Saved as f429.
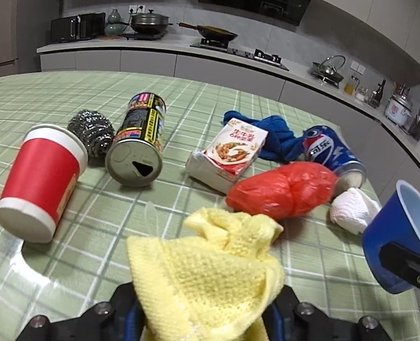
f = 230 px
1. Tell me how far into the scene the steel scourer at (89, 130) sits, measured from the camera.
About 217 mm.
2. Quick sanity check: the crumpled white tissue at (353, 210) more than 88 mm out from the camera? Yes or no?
yes
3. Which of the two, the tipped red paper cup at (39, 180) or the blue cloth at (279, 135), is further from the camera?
Farther: the blue cloth
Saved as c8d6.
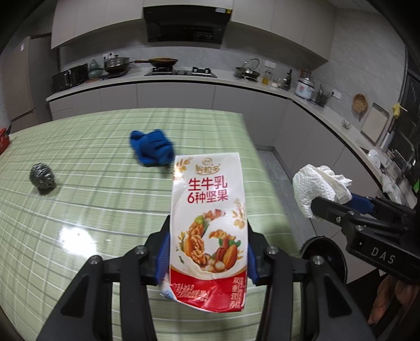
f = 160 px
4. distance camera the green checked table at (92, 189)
About 214 mm from the camera.
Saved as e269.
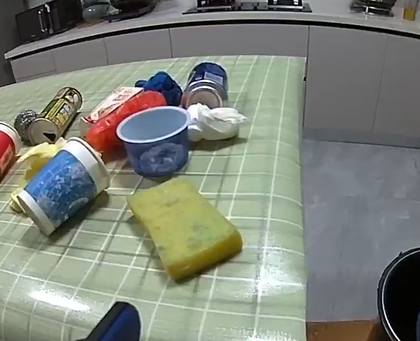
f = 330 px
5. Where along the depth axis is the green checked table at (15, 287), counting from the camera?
Its depth is about 247 mm.
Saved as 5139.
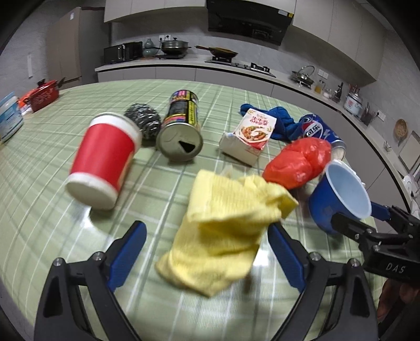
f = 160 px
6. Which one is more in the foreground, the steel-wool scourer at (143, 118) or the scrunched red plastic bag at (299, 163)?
The closer one is the scrunched red plastic bag.
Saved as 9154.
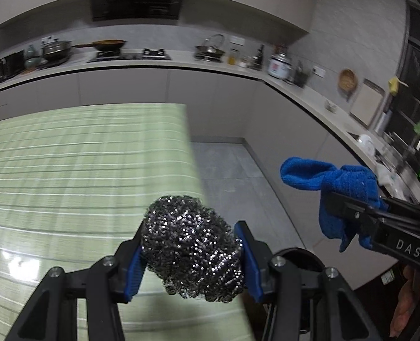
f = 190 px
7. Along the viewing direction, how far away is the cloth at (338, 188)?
I'd estimate 131 mm.
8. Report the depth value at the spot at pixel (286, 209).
About 1442 mm.
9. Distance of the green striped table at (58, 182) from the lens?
220 mm.
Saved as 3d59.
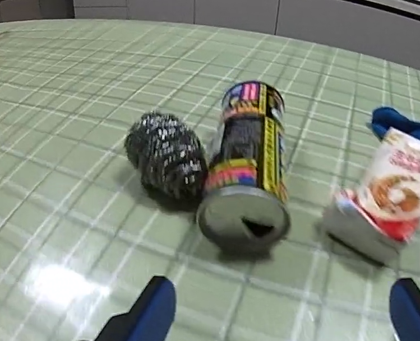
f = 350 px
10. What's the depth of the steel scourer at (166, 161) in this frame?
Roughly 222 mm.
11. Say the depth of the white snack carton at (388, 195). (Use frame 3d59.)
The white snack carton at (388, 195) sits about 198 mm away.
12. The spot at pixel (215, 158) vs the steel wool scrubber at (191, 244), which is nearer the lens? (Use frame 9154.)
It's the steel wool scrubber at (191, 244).
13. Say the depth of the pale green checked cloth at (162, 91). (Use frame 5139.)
I'd say 370 mm.
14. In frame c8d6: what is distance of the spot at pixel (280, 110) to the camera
1534 mm from the camera.
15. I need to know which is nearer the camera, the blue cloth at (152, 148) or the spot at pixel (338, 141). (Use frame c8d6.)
The nearer one is the blue cloth at (152, 148).
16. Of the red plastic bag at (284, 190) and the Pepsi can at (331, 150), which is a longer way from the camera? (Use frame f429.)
That's the Pepsi can.
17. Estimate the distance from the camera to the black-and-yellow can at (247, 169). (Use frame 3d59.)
186 mm.
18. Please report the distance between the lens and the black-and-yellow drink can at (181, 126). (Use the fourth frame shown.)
Roughly 160 mm from the viewpoint.
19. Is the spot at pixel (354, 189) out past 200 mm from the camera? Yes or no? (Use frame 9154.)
no
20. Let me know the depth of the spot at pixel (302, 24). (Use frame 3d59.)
The depth is 1440 mm.
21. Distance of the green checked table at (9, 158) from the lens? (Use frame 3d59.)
Roughly 282 mm from the viewpoint.
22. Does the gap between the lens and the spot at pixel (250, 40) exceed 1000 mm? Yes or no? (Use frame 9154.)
yes
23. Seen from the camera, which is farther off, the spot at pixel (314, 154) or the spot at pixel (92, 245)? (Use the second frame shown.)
The spot at pixel (314, 154), it's more distant.
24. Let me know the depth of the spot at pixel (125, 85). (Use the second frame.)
1217 mm from the camera.
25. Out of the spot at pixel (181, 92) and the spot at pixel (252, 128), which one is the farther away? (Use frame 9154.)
That would be the spot at pixel (252, 128).
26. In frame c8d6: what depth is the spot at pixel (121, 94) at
About 1270 mm.
